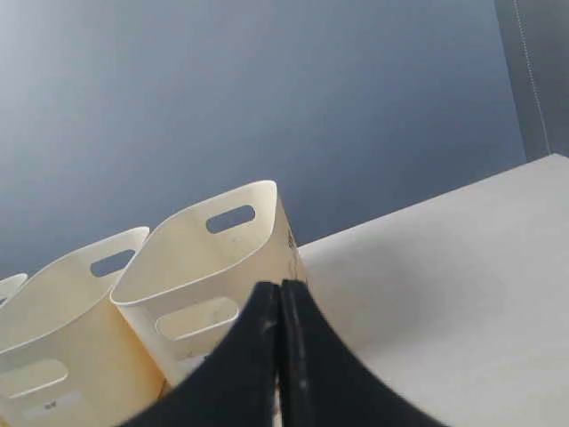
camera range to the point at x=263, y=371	75 mm
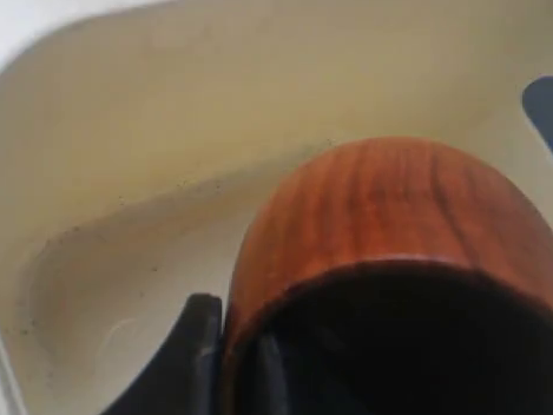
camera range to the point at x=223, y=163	281 mm
